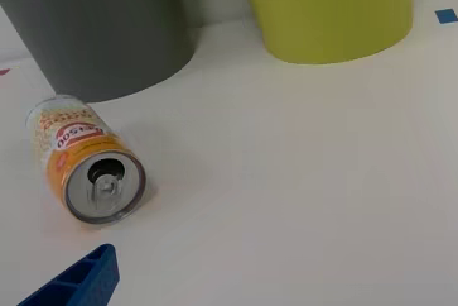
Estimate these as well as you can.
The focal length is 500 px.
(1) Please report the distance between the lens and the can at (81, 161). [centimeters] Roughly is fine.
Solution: The depth of the can at (81, 161) is 30 cm.
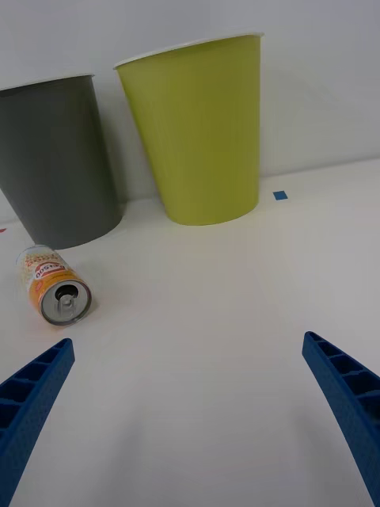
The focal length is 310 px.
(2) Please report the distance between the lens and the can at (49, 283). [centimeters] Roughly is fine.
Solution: The depth of the can at (49, 283) is 30 cm.
